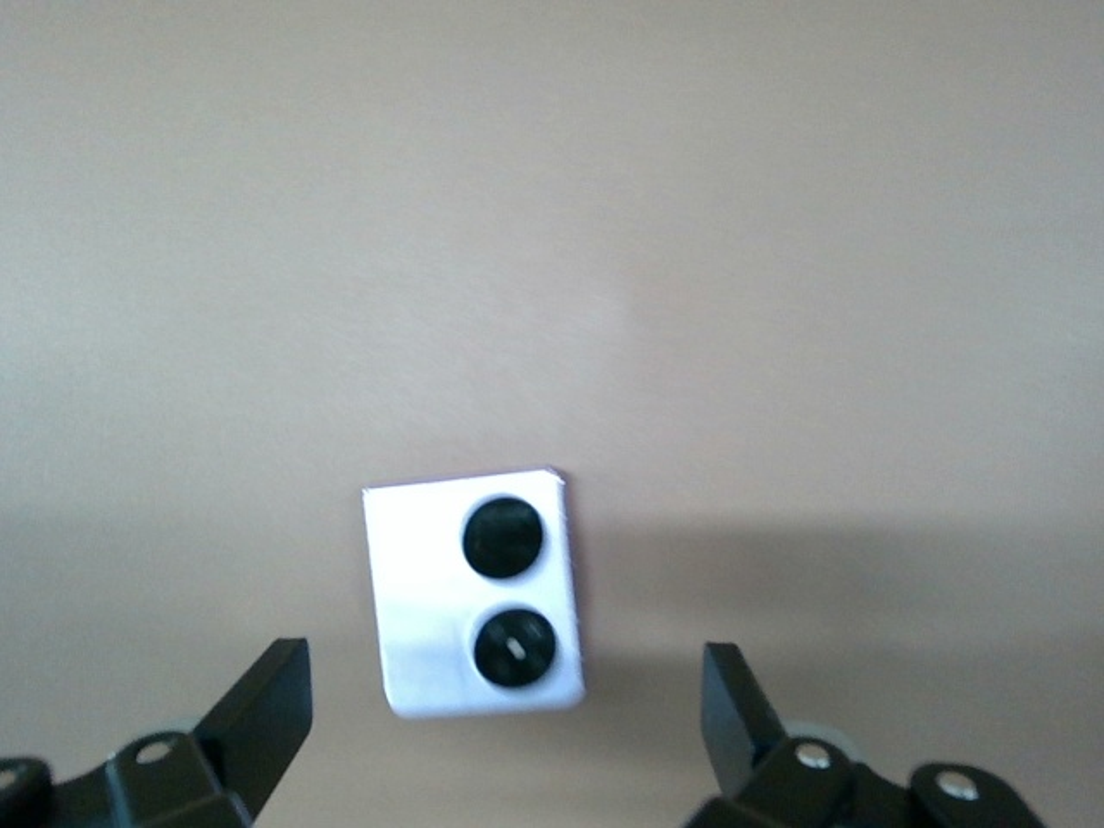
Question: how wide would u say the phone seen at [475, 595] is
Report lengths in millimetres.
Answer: 75 millimetres

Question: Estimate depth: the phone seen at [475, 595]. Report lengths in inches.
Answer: 9.5 inches

